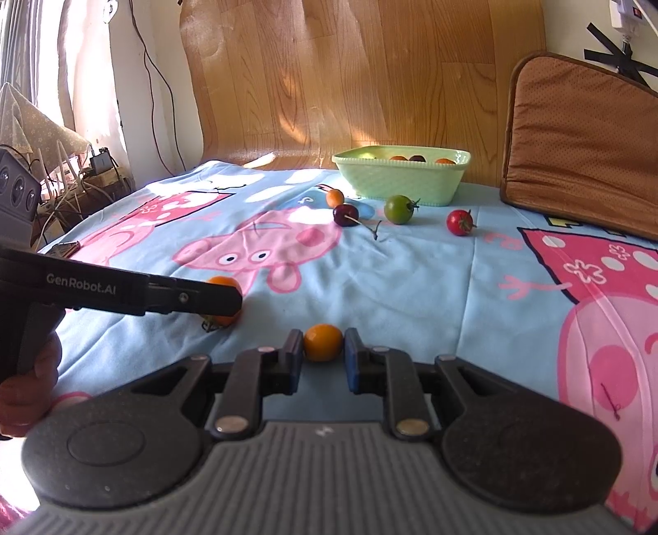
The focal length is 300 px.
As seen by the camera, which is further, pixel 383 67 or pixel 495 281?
pixel 383 67

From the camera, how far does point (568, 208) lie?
29.3 centimetres

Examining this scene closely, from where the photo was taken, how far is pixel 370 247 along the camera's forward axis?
0.26m

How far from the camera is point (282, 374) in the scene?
9.5 cm

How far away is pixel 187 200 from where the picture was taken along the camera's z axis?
0.48 metres

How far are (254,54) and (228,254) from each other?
0.50 metres

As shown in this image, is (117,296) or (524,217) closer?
(117,296)

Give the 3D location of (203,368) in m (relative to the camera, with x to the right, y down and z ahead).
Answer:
(-0.034, 0.030, 0.081)

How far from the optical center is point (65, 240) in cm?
40.0

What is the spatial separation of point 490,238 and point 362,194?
0.579 ft

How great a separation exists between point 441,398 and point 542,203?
0.35 metres

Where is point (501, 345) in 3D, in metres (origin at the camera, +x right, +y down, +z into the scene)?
(0.102, 0.046, 0.148)

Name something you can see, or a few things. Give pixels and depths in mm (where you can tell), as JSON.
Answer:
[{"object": "orange tomato", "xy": [225, 320]}, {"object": "small orange", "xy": [323, 348], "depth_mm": 140}, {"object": "basket", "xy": [399, 181], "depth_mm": 341}]

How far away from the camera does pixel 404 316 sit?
18.2 centimetres

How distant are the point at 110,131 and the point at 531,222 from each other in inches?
38.21

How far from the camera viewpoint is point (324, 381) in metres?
0.15

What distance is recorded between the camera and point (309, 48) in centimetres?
47.3

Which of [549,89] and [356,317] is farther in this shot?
[549,89]
